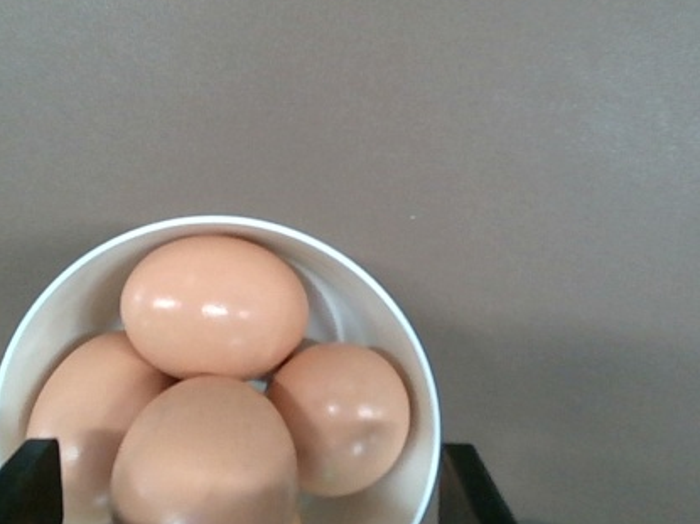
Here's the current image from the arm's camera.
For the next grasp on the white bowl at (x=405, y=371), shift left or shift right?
right
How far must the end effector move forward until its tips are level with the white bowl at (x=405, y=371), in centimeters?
1.9 cm
